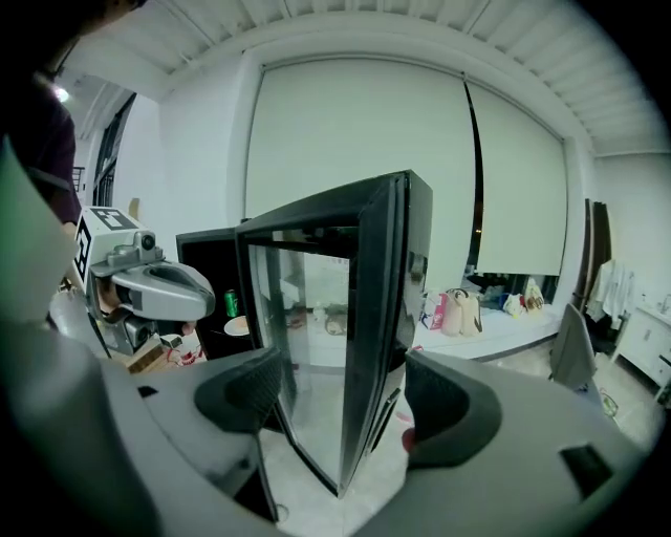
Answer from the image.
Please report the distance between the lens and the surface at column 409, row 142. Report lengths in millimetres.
867 millimetres or so.

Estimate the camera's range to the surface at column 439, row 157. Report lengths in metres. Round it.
Roughly 0.88 metres.

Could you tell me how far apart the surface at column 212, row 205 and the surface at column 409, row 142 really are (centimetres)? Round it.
~144 centimetres

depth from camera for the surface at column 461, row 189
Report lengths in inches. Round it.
37 inches.

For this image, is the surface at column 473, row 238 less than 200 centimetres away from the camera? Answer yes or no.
Yes.

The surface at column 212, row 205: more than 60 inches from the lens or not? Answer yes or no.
No.

